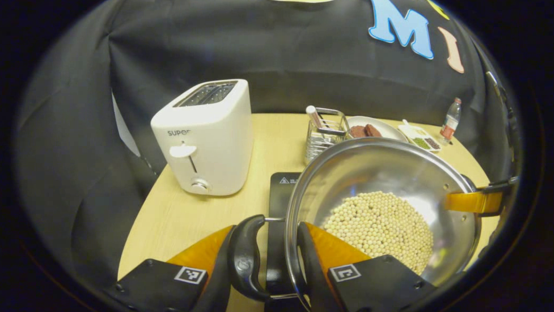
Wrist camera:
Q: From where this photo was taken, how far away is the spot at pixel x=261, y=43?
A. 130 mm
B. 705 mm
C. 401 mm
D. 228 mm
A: C
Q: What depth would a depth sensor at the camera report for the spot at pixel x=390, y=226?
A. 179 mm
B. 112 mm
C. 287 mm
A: A
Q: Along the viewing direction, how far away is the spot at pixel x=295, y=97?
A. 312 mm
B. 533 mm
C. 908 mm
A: B
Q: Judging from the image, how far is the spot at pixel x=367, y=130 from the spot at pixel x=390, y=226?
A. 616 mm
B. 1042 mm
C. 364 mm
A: C
